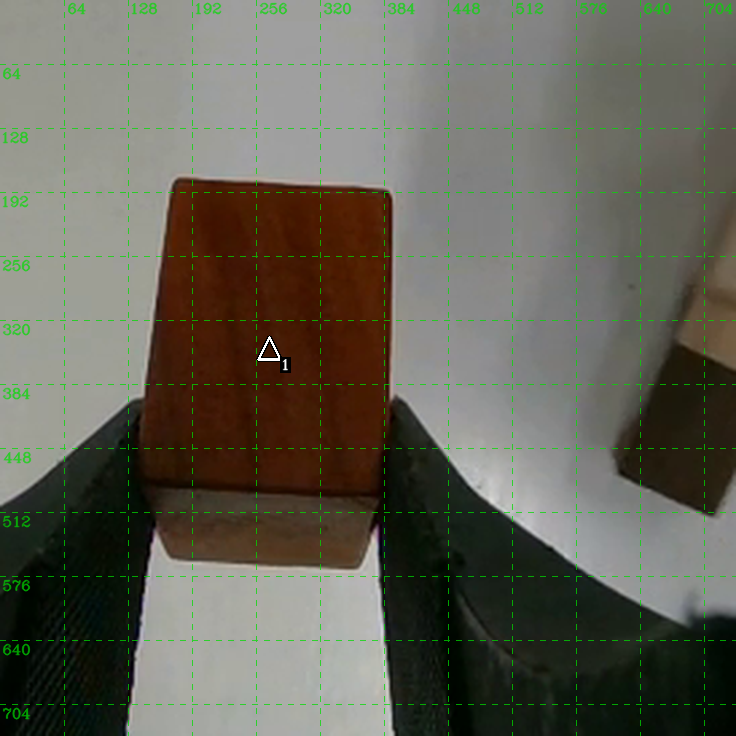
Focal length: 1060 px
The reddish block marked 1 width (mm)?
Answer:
29 mm.
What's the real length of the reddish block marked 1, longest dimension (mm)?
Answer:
52 mm.
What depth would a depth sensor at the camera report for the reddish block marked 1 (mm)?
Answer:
130 mm.
